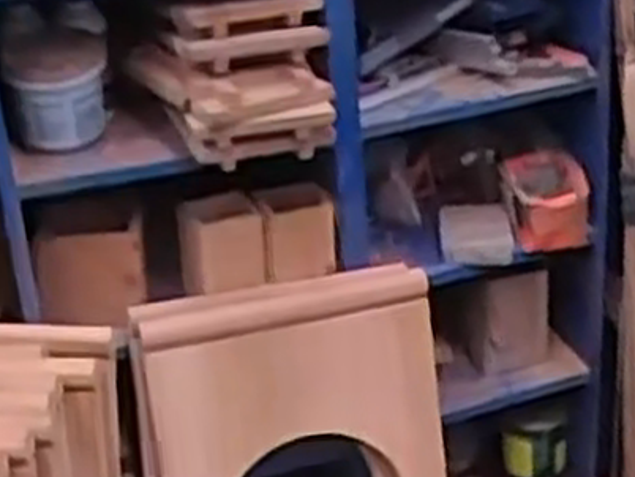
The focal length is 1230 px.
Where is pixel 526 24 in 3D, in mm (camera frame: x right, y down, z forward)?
(284, -290, 1647)

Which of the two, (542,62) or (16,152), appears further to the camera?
(542,62)

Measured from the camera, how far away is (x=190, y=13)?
55.43 inches

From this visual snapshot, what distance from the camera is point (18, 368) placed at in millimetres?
1418

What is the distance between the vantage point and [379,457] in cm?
162.6

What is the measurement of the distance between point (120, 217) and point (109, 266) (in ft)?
0.294

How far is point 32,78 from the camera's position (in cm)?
139.4

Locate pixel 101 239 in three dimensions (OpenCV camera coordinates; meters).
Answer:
(-0.267, 0.000, 1.523)

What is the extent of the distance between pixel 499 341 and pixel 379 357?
0.268 meters

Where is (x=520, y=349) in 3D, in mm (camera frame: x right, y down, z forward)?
(297, 162, 1804)

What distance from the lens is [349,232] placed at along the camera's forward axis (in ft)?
5.401

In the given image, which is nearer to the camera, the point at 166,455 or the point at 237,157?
the point at 237,157

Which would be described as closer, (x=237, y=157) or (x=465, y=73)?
(x=237, y=157)

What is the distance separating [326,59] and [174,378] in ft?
1.417

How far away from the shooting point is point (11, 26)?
147.8 cm

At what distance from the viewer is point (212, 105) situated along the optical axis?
136.8 cm

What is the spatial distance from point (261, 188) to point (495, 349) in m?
0.461

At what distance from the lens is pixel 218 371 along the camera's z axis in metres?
1.525

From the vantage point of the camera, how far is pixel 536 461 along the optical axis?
1.924m

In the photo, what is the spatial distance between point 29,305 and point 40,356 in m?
0.215

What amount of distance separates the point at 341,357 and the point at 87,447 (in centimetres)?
35.4
